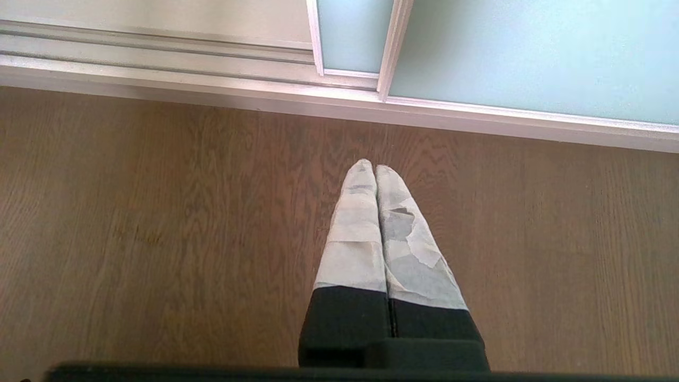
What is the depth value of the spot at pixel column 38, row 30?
Roughly 60.9 centimeters.
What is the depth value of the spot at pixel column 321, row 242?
Roughly 61.0 centimeters.
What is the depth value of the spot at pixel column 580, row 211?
Roughly 63.2 centimeters.
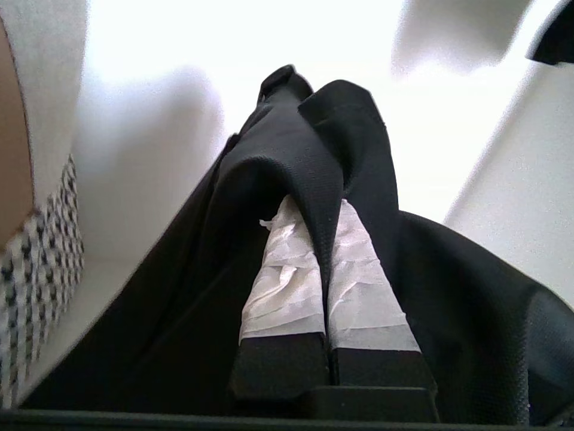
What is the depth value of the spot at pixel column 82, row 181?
Roughly 52.5 centimeters.
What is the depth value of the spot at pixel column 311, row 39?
Roughly 46.8 centimeters.
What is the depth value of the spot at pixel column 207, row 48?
Roughly 46.1 centimeters.
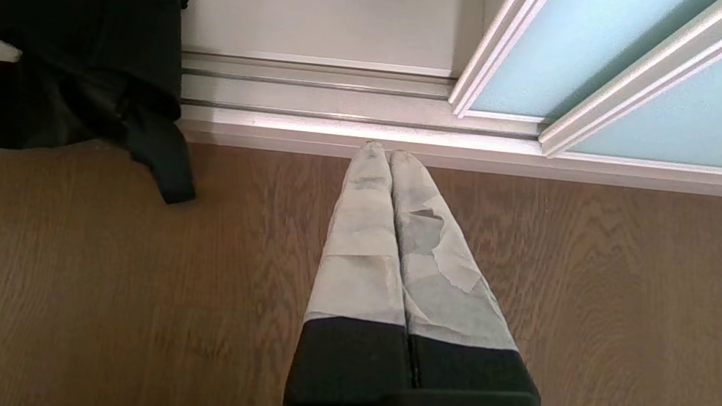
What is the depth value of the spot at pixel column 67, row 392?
Roughly 56.5 centimeters.
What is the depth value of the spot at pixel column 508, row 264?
Roughly 61.9 centimeters.
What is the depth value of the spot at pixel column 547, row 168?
Roughly 60.9 centimeters.
